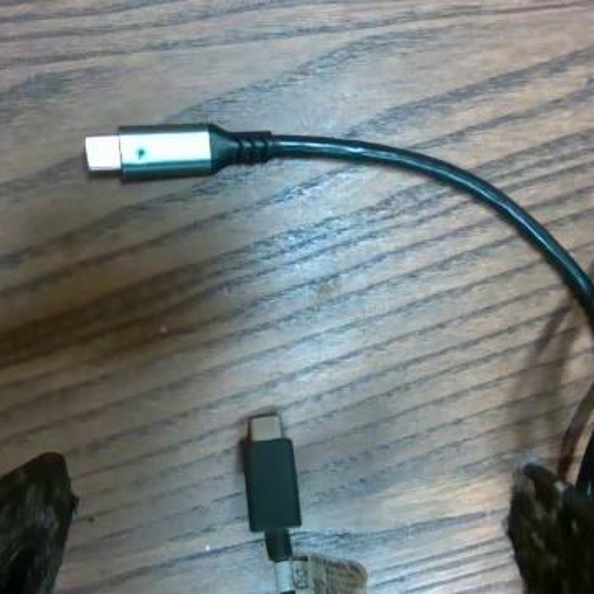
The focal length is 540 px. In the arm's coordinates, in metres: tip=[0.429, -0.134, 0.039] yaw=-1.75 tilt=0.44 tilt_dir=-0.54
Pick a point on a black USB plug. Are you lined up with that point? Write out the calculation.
Black USB plug: at (273, 500)
Where the gripper would land: (267, 423)
Offset right in the image ≈ 0.000 m
Offset up in the image ≈ -0.017 m
Image right, in the arm's axes = (cos(yaw), sin(yaw)) = (cos(-1.75), sin(-1.75)) = (-0.178, -0.984)
Image up, in the arm's axes = (-sin(yaw), cos(yaw)) = (0.984, -0.178)
Move = offset right × image right + offset up × image up = 0.000 × (-0.178, -0.984) + (-0.017) × (0.984, -0.178) = (-0.017, 0.003) m
Goal = tip + move = (0.429, -0.134) + (-0.017, 0.003) = (0.412, -0.131) m
Length of the move = √((-0.017)² + 0.003²) = 0.017 m
Lined up (within 0.02 m)? 0.017 < 0.02, so yes
